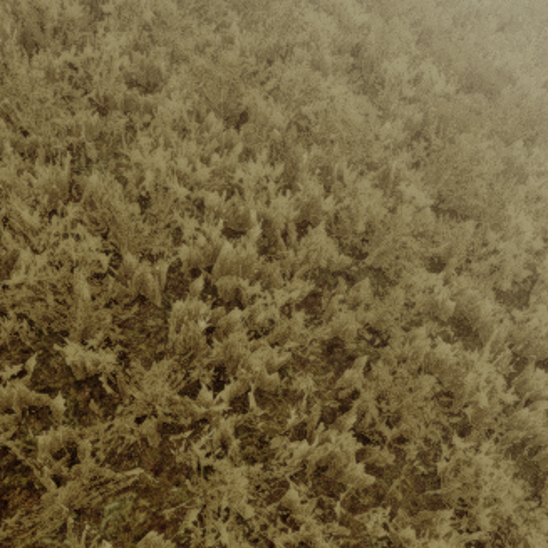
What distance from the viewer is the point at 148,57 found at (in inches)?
205

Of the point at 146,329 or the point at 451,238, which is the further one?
the point at 451,238

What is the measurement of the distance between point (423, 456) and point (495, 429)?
2.00ft

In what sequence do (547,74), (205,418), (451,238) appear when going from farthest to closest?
(547,74), (451,238), (205,418)

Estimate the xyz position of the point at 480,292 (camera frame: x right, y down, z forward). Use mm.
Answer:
(1845, 166, 4525)

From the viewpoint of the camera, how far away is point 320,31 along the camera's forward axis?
231 inches

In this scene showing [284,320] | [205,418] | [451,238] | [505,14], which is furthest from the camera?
[505,14]

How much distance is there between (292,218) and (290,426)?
67.8 inches

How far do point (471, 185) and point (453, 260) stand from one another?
1188mm

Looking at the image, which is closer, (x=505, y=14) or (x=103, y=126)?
(x=103, y=126)

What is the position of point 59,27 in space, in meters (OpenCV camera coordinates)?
(-1.81, -2.14, 5.22)

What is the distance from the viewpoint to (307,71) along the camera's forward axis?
5.00 metres

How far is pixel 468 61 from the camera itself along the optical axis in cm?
658

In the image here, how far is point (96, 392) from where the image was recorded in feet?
11.5

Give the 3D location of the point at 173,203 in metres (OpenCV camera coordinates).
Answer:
(-0.73, -0.53, 4.35)

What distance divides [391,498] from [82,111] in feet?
12.0

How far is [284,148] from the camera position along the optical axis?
4.77 m

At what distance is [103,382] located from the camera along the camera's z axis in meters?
3.56

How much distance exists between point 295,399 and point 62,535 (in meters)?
1.55

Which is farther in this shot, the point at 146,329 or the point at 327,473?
the point at 146,329

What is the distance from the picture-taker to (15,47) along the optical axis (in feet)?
15.6

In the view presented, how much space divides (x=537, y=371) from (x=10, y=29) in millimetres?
5167

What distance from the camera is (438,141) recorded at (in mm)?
4896
